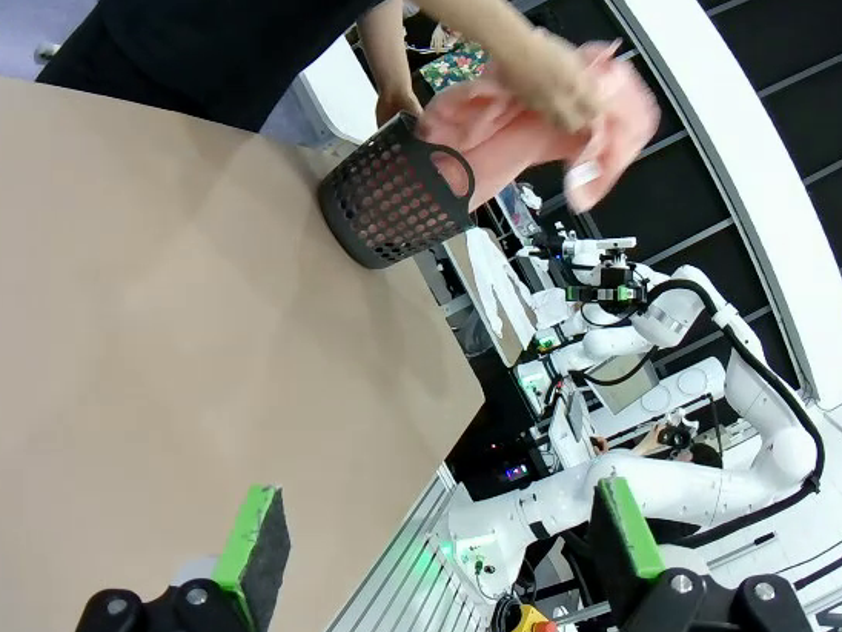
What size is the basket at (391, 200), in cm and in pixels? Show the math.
True size ≈ 20.4 cm
Edges: (357, 149), (438, 244)
Size in pixels = √((438 - 357)² + (244 - 149)²) = 125 px
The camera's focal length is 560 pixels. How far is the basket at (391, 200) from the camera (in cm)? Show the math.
Distance = focal length · true size / size in pixels = 560 · 20.4 / 125 = 91.4 cm
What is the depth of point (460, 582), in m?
1.006
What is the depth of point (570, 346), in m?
2.119
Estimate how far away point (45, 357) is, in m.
0.329
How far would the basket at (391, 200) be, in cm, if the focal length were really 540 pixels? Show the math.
Distance = focal length · true size / size in pixels = 540 · 20.4 / 125 = 88.1 cm
